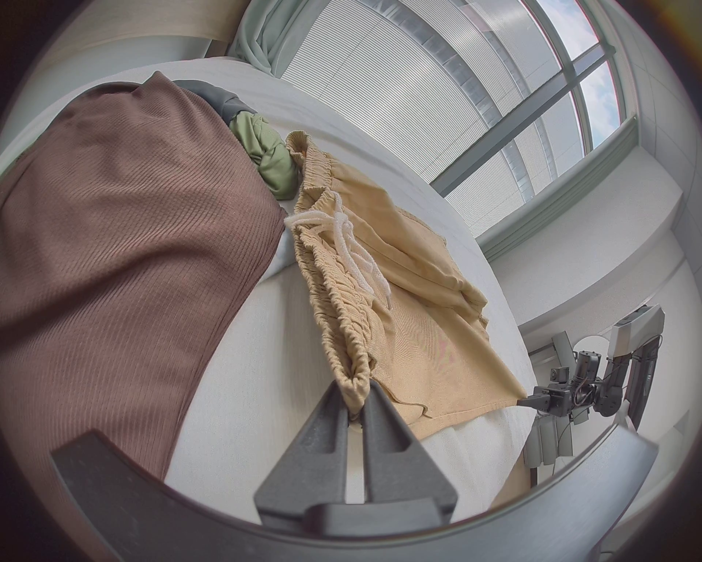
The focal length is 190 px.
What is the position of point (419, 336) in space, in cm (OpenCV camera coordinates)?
(8.1, 6.5, 21.0)

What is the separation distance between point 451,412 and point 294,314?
0.216 m

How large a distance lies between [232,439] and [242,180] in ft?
0.597

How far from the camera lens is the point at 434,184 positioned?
1.307 m

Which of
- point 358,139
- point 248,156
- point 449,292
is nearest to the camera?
point 248,156

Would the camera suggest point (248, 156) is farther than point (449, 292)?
No

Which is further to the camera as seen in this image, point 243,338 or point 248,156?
point 248,156

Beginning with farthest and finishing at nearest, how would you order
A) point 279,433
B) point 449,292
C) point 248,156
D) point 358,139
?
point 358,139
point 449,292
point 248,156
point 279,433

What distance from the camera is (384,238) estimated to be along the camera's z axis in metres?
0.199

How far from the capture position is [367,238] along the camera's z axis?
19.2 cm

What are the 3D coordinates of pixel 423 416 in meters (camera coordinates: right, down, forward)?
(0.075, 0.138, 0.160)

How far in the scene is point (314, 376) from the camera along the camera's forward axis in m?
0.127

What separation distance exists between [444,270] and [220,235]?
23.1 cm

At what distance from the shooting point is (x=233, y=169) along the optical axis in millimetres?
129

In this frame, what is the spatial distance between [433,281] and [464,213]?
1.633 metres

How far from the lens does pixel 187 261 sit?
0.085 m

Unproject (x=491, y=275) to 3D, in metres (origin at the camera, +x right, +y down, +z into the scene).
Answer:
(0.794, -0.033, 0.914)

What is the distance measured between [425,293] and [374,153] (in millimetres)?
604

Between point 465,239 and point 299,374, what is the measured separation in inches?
39.00

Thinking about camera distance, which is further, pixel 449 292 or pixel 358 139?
pixel 358 139

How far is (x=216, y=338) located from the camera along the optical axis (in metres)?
0.092

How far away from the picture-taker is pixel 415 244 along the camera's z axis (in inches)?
7.99

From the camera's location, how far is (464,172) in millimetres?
1127
